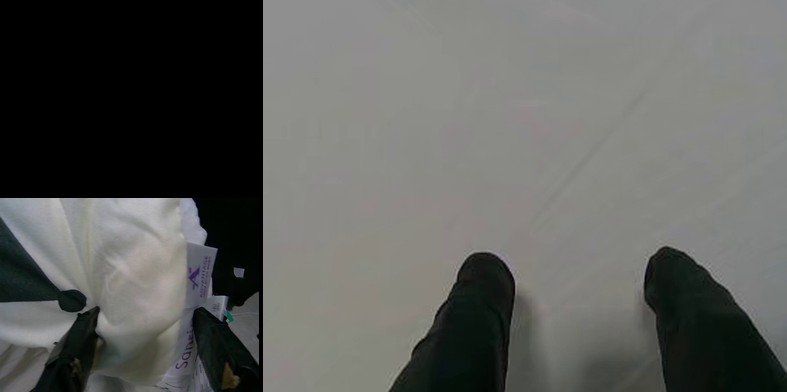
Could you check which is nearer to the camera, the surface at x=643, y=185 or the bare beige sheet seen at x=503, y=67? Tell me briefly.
Going with the surface at x=643, y=185.
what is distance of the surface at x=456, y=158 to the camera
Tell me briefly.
About 17.5 cm from the camera.
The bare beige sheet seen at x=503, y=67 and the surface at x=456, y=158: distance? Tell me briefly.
Just about 3.6 cm.
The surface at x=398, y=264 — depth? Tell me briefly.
Looks like 16.2 cm.
